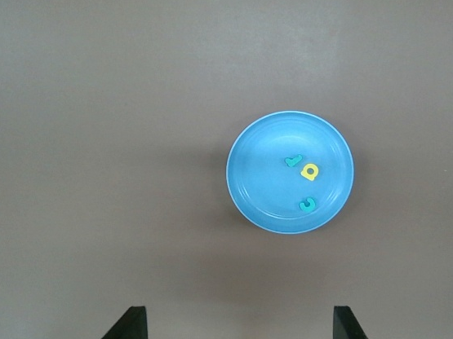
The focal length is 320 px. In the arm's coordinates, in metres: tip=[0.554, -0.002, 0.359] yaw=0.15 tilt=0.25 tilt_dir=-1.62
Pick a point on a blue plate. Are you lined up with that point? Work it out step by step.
Blue plate: at (290, 165)
Spot straight below the gripper: (265, 158)
Gap right in the picture: about 0.040 m
Gap up in the picture: about -0.011 m
Picture right, in the arm's axes = (cos(yaw), sin(yaw)) = (cos(0.15), sin(0.15)) = (0.989, 0.149)
Picture up, in the arm's axes = (-sin(yaw), cos(yaw)) = (-0.149, 0.989)
Move = gap right * picture right + gap up * picture up = 0.040 * (0.989, 0.149) + (-0.011) * (-0.149, 0.989) = (0.041, -0.005) m
Target = tip + move = (0.554, -0.002) + (0.041, -0.005) = (0.595, -0.007) m
Length of the move = sqrt(0.041^2 + (-0.005)^2) = 0.041 m
Lined up (within 0.02 m)? 0.041 >= 0.02, so no
